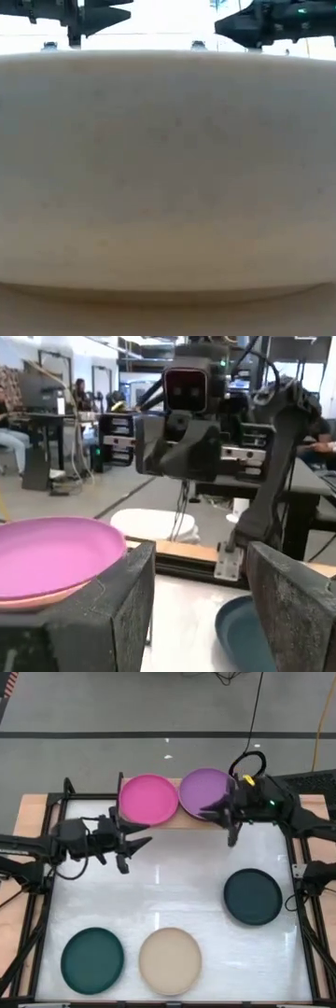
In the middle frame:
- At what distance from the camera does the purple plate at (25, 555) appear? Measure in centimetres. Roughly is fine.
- 37 centimetres
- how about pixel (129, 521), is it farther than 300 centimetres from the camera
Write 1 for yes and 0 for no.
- 0
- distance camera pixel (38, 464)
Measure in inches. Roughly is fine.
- 141 inches
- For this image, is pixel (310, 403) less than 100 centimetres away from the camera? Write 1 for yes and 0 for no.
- 1
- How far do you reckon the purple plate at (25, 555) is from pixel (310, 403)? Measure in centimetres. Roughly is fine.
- 54 centimetres
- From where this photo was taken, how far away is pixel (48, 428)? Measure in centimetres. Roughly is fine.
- 373 centimetres
